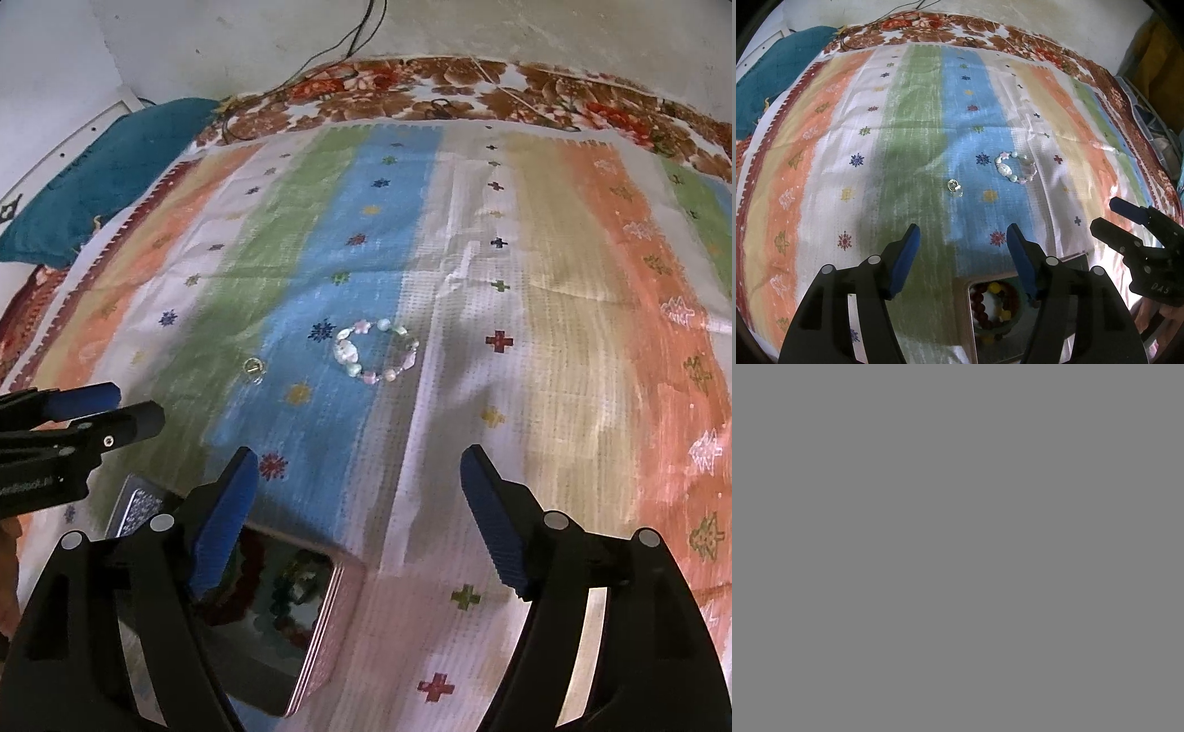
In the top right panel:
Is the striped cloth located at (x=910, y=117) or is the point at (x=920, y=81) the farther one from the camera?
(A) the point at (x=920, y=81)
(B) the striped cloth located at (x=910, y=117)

(A) the point at (x=920, y=81)

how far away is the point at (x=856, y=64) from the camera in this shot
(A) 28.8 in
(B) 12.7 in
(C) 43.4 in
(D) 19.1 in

(B) 12.7 in

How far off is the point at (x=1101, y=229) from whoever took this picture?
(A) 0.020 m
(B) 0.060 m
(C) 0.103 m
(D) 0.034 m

(C) 0.103 m

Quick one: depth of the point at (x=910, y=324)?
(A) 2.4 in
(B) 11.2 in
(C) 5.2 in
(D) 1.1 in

(C) 5.2 in

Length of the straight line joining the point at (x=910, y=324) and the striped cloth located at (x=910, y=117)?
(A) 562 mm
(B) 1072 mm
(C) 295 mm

(C) 295 mm

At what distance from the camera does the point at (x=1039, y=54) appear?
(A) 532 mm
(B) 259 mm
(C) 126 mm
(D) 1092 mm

(A) 532 mm

